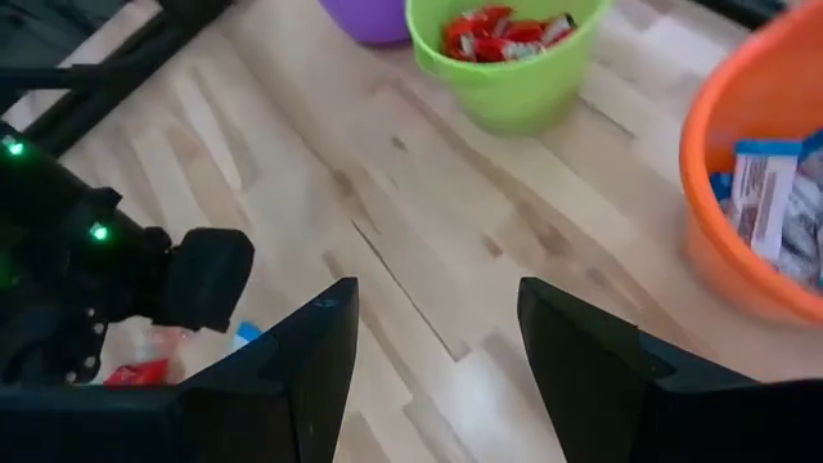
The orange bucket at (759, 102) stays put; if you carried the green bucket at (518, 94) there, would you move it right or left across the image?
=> right
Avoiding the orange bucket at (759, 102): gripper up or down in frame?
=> down
